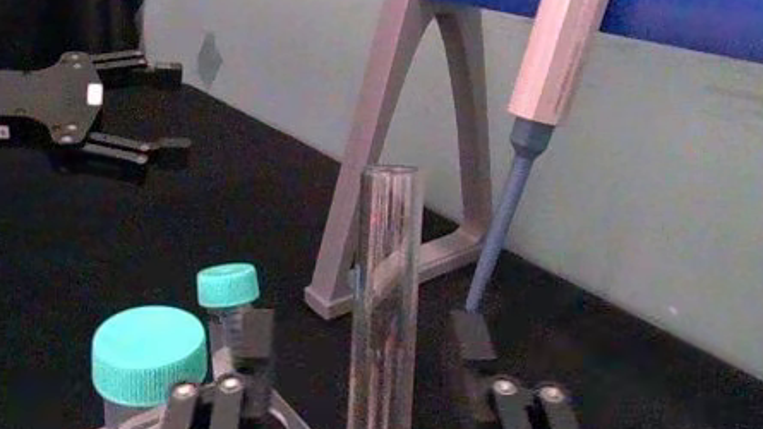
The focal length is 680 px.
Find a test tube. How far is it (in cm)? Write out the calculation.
Position in the image: (391, 199)
Opposite edges: (354, 317), (415, 320)
Apparent span = √((415 − 354)² + (320 − 317)²) = 61 px
Real span ≈ 1.8 cm
Distance from the camera = focal length × real span / apparent span = 680 × 1.8 / 61 = 20.1 cm
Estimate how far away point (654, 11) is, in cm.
28.8
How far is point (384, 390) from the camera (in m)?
0.198
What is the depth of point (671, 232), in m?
0.428
